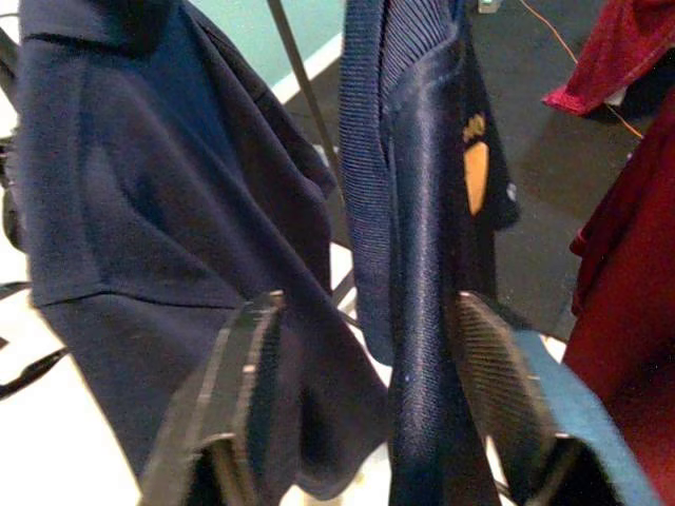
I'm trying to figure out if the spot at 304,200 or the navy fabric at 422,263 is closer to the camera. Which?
the navy fabric at 422,263
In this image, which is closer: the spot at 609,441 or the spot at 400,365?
the spot at 609,441
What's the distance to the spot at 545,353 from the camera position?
about 8.1 centimetres
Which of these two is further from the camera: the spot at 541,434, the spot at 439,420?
the spot at 439,420
